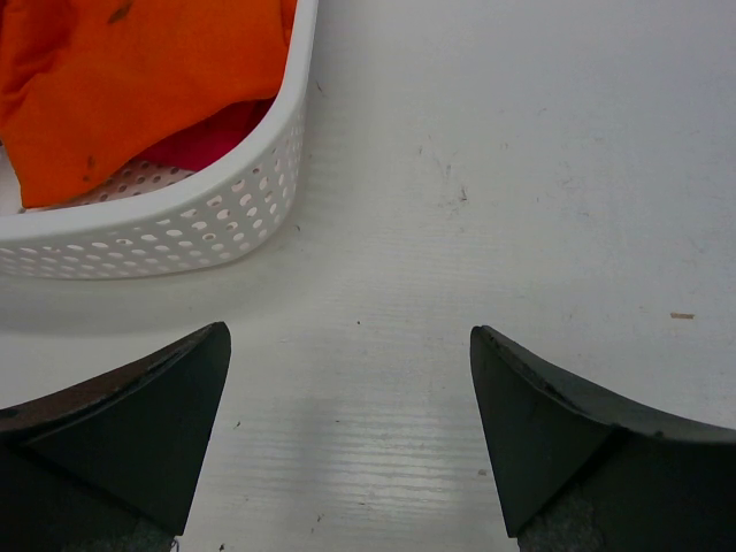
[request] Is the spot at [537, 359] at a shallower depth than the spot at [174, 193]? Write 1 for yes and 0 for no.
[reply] 1
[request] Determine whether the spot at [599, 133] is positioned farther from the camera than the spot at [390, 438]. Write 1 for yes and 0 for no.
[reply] 1
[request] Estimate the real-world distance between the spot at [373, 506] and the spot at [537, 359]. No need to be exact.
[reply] 118mm
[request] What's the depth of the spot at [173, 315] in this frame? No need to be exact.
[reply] 243mm
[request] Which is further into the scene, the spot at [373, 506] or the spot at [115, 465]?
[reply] The spot at [373, 506]
